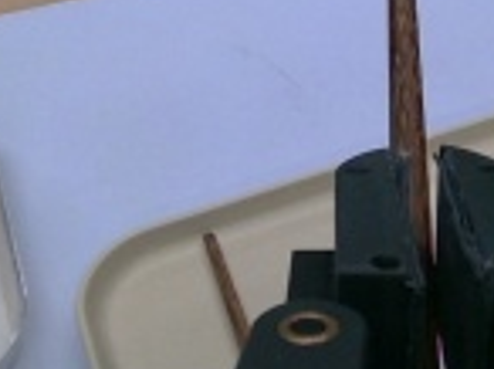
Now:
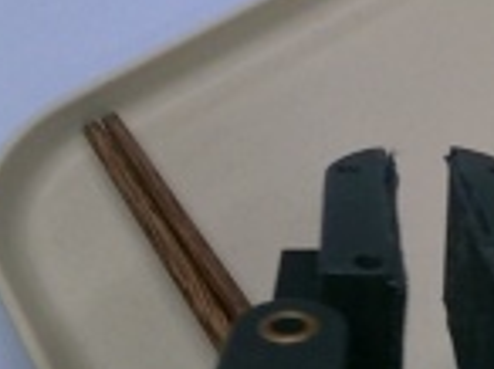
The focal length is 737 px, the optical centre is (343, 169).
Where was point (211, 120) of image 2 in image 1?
[248, 255]
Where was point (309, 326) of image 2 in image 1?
on the gripper
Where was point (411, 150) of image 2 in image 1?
hidden
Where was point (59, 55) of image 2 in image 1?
[154, 194]
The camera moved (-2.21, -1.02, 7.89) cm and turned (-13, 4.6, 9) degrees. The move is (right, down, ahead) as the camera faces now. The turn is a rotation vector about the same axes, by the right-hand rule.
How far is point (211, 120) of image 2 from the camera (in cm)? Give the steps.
Match in image 1: (248, 255)
Lens distortion: small
With the camera's turn undone = (248, 255) rotated by (13, -4.6, -9) degrees = (189, 106)
Shift in x = 189 - 211 = -22 px
Pixels from centre = 189 - 343 = -154 px
Depth = (focal length · move right - pixels from centre · move ahead) / shift = (737 · (-2.21) - (-154) · 7.89) / (-22) = (-1628.77 - (-1215.06)) / (-22) = -413.71 / (-22) = 18.8 cm
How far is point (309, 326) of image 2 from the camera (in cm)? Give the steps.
Match in image 1: it moves with the camera, so can't triangulate
Depth ≈ 6.9 cm
